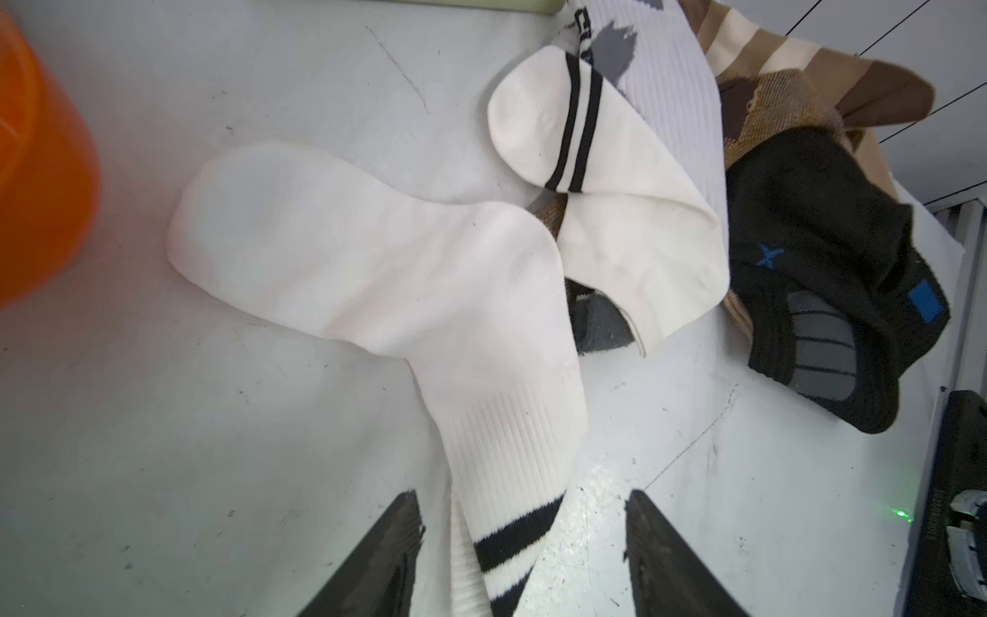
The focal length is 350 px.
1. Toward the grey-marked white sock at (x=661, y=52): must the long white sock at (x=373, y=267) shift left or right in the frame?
Right
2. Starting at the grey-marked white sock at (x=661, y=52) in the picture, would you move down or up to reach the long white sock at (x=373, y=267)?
Down
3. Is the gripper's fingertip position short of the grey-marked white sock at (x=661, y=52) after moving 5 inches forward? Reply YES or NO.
YES
